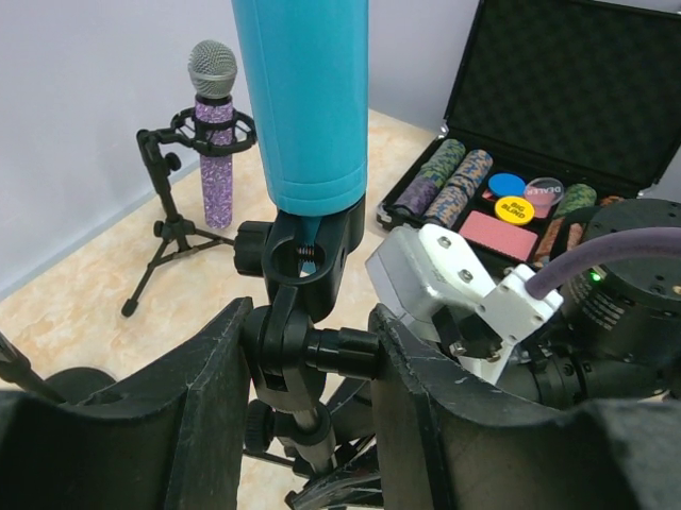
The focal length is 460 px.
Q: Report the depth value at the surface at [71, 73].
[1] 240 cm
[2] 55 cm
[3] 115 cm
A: [2]
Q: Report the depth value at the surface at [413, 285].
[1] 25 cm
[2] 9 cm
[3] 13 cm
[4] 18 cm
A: [4]
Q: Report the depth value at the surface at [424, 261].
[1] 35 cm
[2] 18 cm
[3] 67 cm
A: [2]
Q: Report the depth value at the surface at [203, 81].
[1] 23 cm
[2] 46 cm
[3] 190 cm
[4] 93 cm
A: [2]
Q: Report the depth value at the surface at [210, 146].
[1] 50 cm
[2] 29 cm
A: [1]
